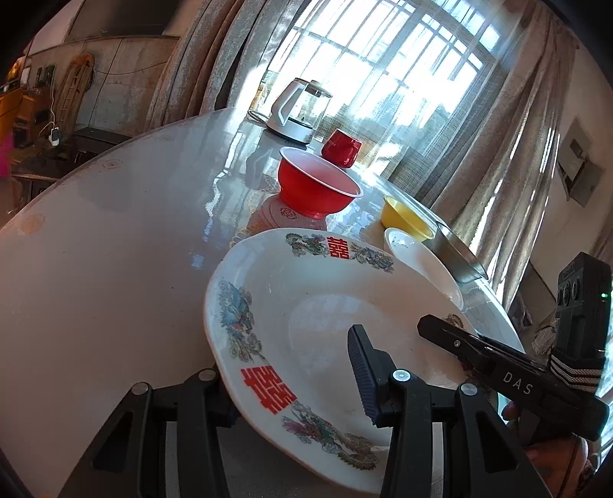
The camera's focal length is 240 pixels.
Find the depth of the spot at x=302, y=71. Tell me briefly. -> The spot at x=302, y=71 has a depth from the camera of 30.2in.
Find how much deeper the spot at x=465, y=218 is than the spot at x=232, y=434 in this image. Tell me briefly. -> Along the optical axis, the spot at x=465, y=218 is offset behind the spot at x=232, y=434 by 34.4in.
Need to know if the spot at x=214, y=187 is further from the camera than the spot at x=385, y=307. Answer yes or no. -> Yes.
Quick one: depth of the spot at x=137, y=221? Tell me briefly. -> The distance between the lens and the spot at x=137, y=221 is 5.8in.
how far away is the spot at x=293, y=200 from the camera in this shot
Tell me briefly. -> The spot at x=293, y=200 appears at a camera distance of 10.4in.
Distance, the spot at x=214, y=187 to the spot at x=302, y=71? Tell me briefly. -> The direct distance between the spot at x=214, y=187 and the spot at x=302, y=71 works out to 37.0in.
